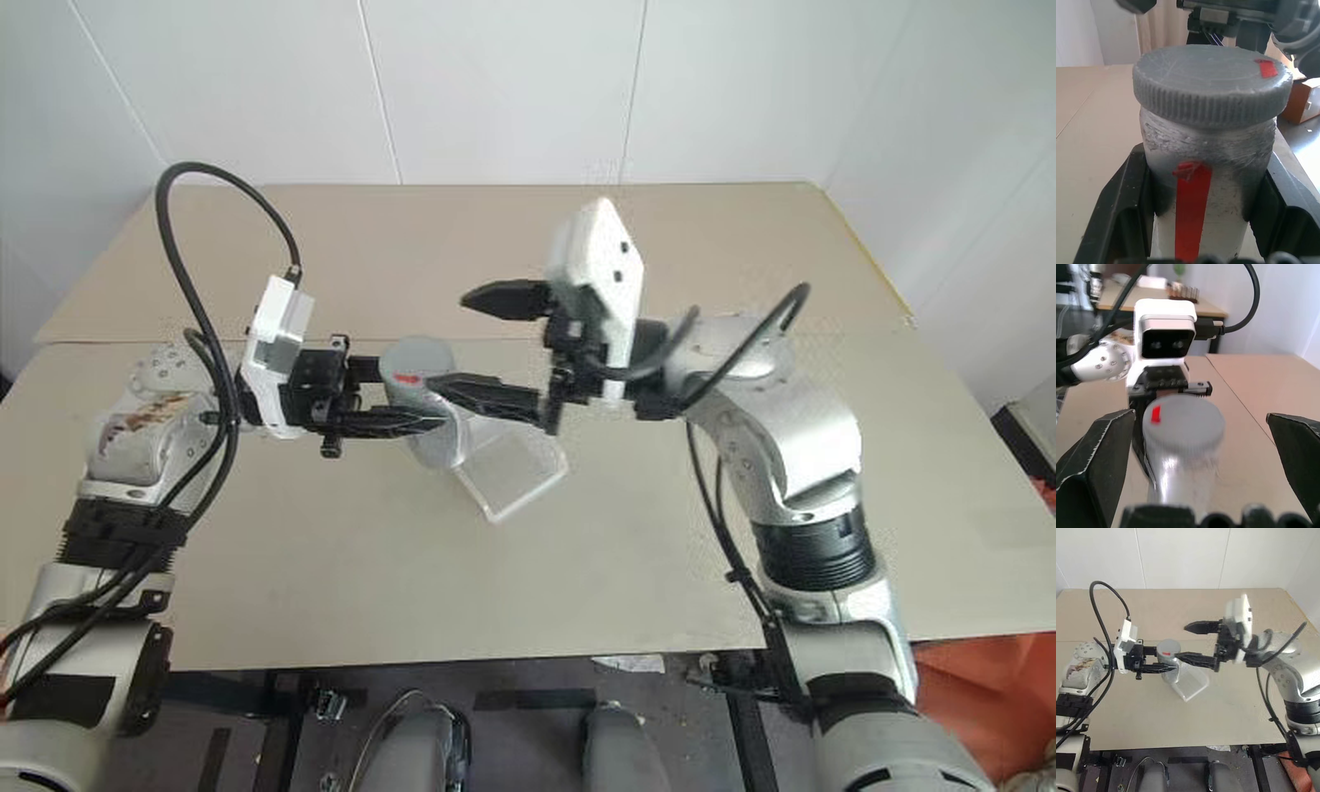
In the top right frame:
Tell me the distance between the camera and the spot at pixel x=1293, y=189. Reply in plain English.
Answer:
The spot at pixel x=1293, y=189 has a depth from the camera of 0.066 m.
Based on this photo, what's the distance between the silvery-grey jar located at x=1204, y=165 and the spot at pixel x=1293, y=189? Reply in plain English.
Answer:
The Euclidean distance from the silvery-grey jar located at x=1204, y=165 to the spot at pixel x=1293, y=189 measures 0.029 m.
Between the silvery-grey jar located at x=1204, y=165 and the spot at pixel x=1284, y=144, what's closest to the camera? Reply in plain English.
Answer:
Comparing the silvery-grey jar located at x=1204, y=165 with the spot at pixel x=1284, y=144, the nearer to the camera is the silvery-grey jar located at x=1204, y=165.
How far away from the viewer does the spot at pixel x=1254, y=199 sit? Reply in plain English.
Answer:
Measured from the camera, the spot at pixel x=1254, y=199 is 0.075 m away.
For this image, determine the depth of the spot at pixel x=1186, y=67. Reply in plain English.
Answer:
The spot at pixel x=1186, y=67 appears at a camera distance of 0.063 m.
So how far away from us is the spot at pixel x=1272, y=137 in this picture? Reply in plain English.
Answer:
The spot at pixel x=1272, y=137 sits 0.065 m from the camera.
